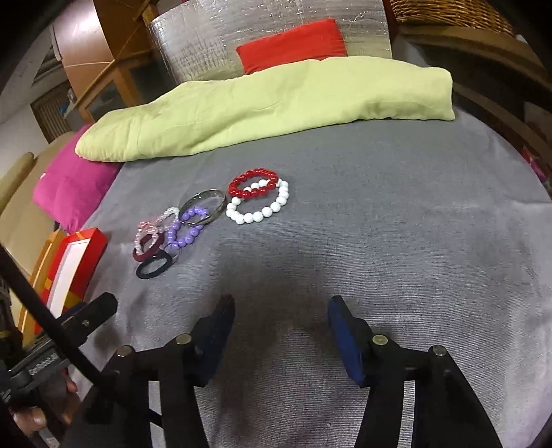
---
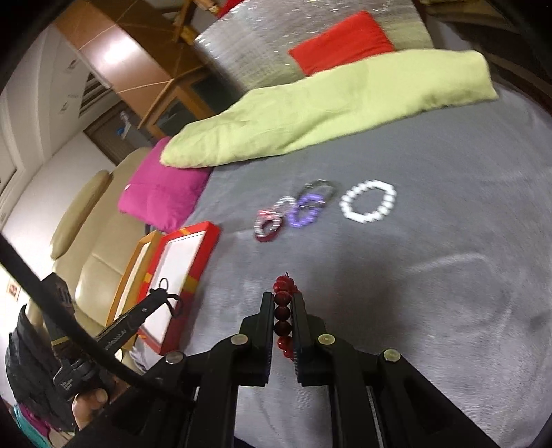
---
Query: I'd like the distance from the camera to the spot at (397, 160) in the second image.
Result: 24.7 centimeters
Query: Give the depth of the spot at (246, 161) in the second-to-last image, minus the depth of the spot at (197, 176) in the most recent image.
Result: -31.6 centimeters
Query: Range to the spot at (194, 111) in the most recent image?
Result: 80.6 centimeters
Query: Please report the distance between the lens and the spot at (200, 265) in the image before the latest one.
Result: 18.4 centimeters
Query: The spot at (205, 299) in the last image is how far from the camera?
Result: 31.6 centimeters
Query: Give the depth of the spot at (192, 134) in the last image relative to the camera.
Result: 51.3 centimeters
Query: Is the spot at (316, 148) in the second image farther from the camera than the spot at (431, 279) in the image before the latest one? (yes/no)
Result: yes
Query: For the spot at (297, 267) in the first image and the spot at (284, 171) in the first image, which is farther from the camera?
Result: the spot at (284, 171) in the first image
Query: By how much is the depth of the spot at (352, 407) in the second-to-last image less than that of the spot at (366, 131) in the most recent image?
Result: 24.4 centimeters
